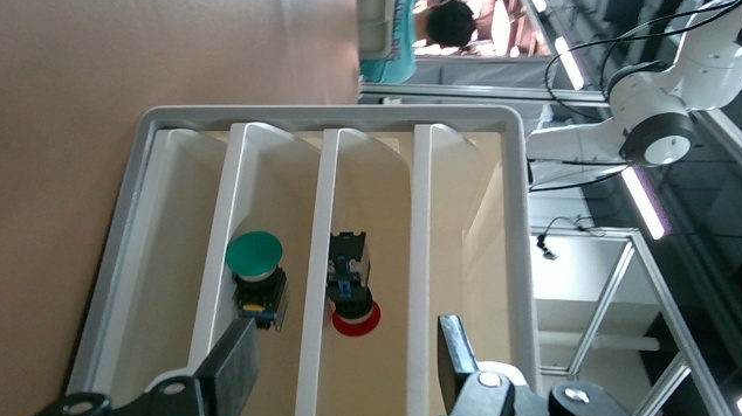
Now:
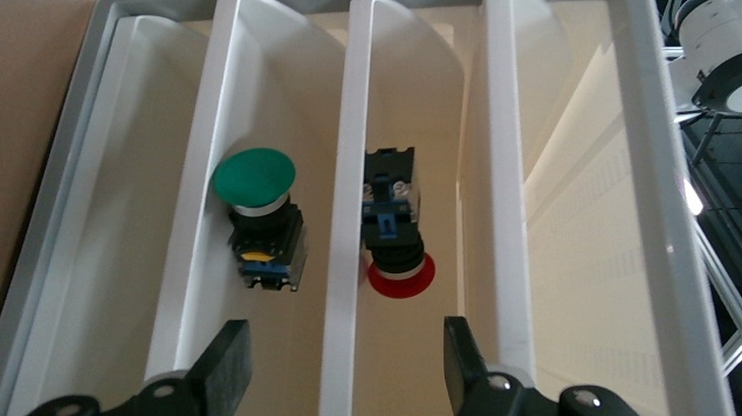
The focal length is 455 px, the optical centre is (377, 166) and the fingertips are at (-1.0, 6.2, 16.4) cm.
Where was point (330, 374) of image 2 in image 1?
[302, 390]
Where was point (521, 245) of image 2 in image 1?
[425, 309]
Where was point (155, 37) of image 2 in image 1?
[183, 144]
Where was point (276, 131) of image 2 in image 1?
[268, 207]
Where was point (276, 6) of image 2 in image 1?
[272, 129]
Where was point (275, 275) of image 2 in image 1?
[265, 319]
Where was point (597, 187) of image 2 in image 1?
[494, 261]
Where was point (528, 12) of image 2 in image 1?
[445, 141]
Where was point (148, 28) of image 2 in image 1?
[178, 138]
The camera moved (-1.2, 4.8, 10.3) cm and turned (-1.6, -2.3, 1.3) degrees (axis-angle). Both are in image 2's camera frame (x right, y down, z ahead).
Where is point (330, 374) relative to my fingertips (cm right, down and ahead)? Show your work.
Same point in image 1: (302, 390)
Lens distortion: small
Corrected for the turn = (302, 390) rotated by (1.6, 2.3, -1.3) degrees = (326, 375)
Shift in x = 326 - 330 = -4 px, too small to triangulate
Depth ≈ 17.1 cm
Right of the camera = (x - centre x) * depth / focal length = (330 - 377) * 17.1 / 455 = -1.8 cm
Down from the camera = (y - centre y) * depth / focal length = (374 - 166) * 17.1 / 455 = 7.8 cm
From the fingertips = (right, down, depth) - fingertips = (-1.8, 7.8, 17.1) - (-1.0, 6.2, 16.4) = (-0.8, 1.6, 0.7) cm
Is that point where the fingertips would close? maybe
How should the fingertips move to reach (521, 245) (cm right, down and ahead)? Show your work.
Same point in image 1: (425, 309)
Lens distortion: small
Corrected for the turn = (425, 309) rotated by (1.6, 2.3, -1.3) degrees = (446, 295)
Shift in x = 446 - 521 = -75 px
Pixels from centre = 446 - 377 = 69 px
Depth = (focal length * move right - pixels from centre * move ahead) / shift = (455 * (-1.2) - 69 * 10.3) / (-75) = (-546 - 710.7) / (-75) = -1256.7 / (-75) = 16.8 cm
Right of the camera = (x - centre x) * depth / focal length = (521 - 377) * 16.8 / 455 = 5.3 cm
Down from the camera = (y - centre y) * depth / focal length = (245 - 166) * 16.8 / 455 = 2.9 cm
From the fingertips = (right, down, depth) - fingertips = (5.3, 2.9, 16.8) - (-1.0, 6.2, 16.4) = (6.3, -3.3, 0.4) cm
Is that point where the fingertips would close? no
